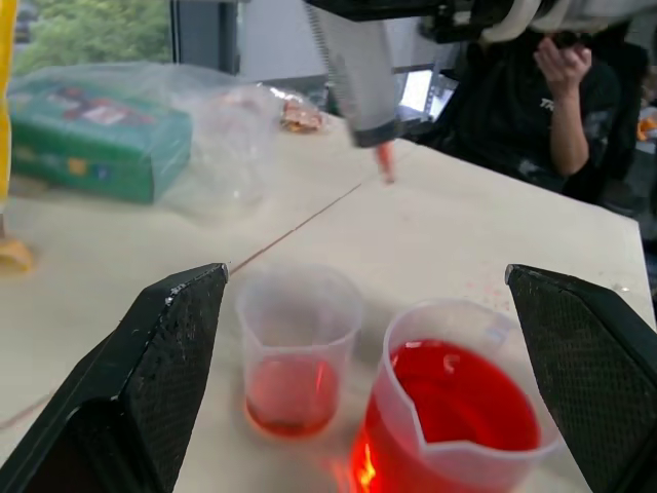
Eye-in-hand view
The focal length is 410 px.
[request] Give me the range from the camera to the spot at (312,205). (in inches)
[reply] 19.3 inches
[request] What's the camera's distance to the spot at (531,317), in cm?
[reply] 8.7 centimetres
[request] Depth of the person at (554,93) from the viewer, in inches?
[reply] 37.6 inches
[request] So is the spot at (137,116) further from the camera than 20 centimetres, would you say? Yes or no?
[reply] yes
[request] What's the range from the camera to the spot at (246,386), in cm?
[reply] 25.7 centimetres
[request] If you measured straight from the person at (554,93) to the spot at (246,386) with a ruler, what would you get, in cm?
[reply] 102.5 centimetres
